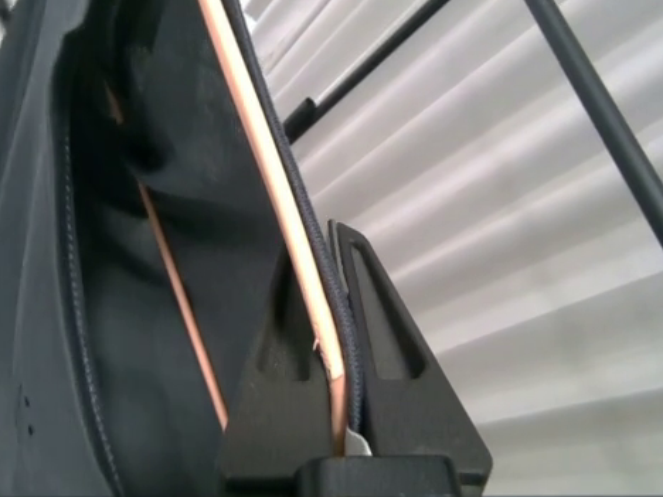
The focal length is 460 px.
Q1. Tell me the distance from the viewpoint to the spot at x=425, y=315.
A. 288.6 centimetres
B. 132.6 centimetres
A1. B

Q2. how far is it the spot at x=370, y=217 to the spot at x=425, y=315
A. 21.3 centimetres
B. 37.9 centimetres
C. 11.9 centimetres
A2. B

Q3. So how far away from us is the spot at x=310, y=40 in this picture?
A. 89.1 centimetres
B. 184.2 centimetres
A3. B

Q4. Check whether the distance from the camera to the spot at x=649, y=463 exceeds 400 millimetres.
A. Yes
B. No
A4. A

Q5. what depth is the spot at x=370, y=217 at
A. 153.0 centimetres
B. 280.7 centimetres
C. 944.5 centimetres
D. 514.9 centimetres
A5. A

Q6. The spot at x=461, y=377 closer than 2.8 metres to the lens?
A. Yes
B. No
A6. A

